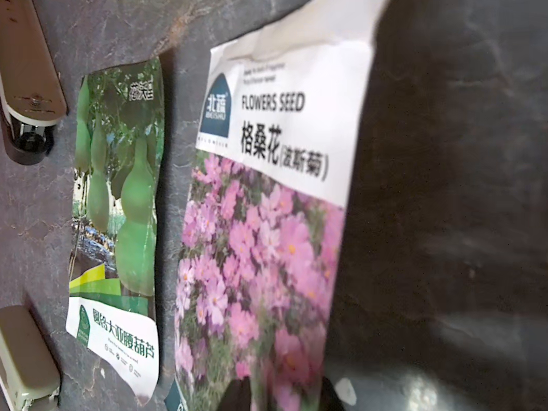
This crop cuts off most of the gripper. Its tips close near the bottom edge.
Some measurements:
Seen from the camera, the beige stapler at (23, 361) lies at a depth of 11.2 in.
The gripper's remaining advance to be level with the seed bag at (120, 102) is 5.7 in.
The planar move that aligns the end effector with the seed bag at (120, 102) is 3.6 in left and 1.8 in up.
